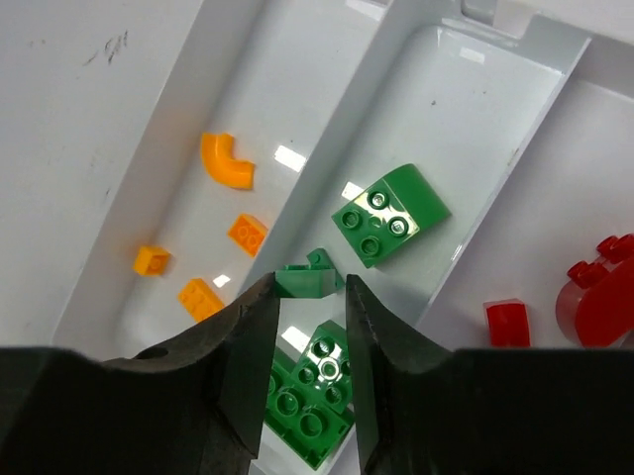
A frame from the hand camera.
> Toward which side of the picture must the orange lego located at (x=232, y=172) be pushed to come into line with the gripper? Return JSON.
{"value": "right"}
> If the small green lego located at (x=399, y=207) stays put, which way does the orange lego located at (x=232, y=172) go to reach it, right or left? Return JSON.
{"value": "right"}
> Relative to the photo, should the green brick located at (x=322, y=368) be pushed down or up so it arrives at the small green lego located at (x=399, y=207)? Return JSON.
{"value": "up"}
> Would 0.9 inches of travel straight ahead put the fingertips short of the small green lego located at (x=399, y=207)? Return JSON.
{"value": true}
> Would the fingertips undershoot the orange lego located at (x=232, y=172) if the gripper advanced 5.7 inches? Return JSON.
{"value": false}
